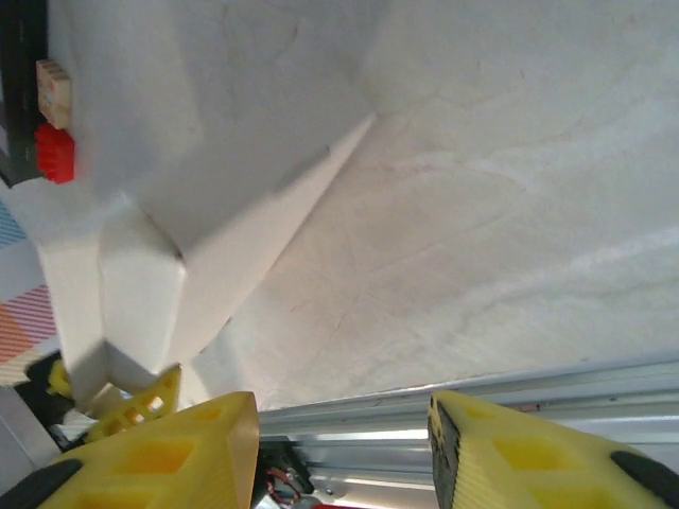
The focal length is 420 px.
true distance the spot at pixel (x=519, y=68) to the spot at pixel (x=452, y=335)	15.7 cm
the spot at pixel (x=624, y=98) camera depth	16.2 cm
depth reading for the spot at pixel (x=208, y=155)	14.8 cm
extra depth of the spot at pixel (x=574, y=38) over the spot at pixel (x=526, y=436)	9.2 cm
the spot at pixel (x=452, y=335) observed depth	26.4 cm
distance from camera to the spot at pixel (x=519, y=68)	17.7 cm
